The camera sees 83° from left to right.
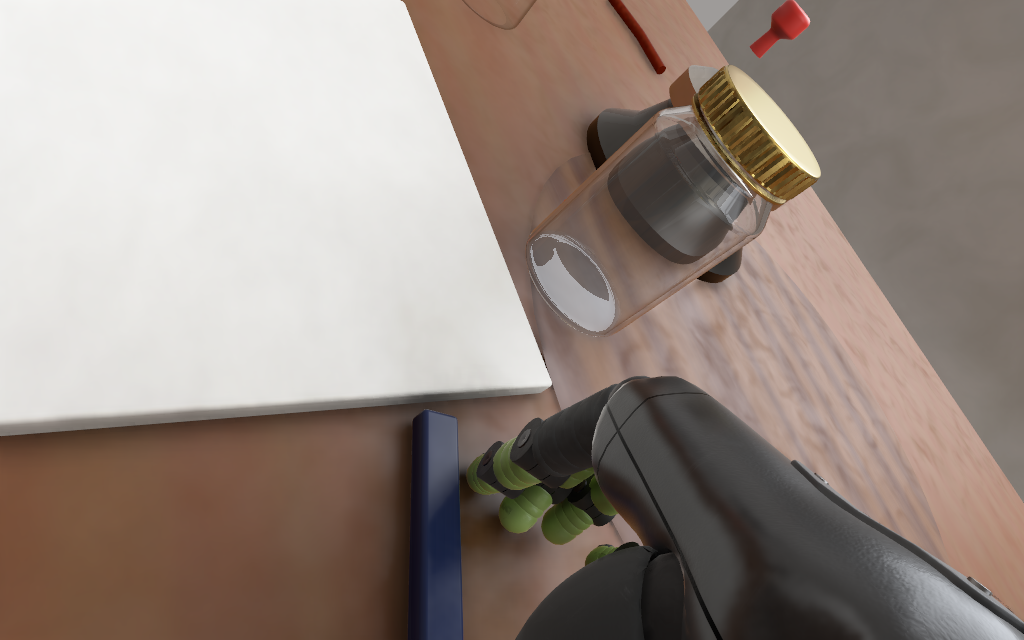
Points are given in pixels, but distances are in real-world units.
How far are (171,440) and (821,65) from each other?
4.932 m

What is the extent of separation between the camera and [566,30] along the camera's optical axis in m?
0.554

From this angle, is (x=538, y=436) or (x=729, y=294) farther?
(x=729, y=294)

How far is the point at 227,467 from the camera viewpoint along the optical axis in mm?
166

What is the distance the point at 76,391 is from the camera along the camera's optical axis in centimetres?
14.4

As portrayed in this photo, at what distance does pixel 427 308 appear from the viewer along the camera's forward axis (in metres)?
0.234

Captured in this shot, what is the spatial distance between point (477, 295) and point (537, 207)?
11.1 cm

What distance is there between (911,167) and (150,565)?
4557mm

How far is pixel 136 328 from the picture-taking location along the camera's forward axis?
0.527ft

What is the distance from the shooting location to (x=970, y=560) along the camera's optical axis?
49.6 centimetres

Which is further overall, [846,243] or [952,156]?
[952,156]

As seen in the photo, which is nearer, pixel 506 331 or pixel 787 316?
pixel 506 331

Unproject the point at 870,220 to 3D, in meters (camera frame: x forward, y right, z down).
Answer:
(3.874, 2.383, -0.661)

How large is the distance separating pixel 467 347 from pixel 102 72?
0.158 metres

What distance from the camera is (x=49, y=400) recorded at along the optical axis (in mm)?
140

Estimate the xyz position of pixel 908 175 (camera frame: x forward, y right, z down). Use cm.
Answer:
(372.6, 253.4, -92.4)

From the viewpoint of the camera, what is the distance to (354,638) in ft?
0.538

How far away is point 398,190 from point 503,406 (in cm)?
10.7

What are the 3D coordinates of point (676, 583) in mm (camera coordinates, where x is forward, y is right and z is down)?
(89, 25, 40)

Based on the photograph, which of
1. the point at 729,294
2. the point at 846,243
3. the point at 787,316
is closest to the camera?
the point at 729,294

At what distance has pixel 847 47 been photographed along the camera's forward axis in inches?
157.81

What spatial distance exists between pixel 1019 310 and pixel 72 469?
436.2 centimetres

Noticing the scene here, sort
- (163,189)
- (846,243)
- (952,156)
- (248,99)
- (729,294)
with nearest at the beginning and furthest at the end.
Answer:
(163,189), (248,99), (729,294), (846,243), (952,156)
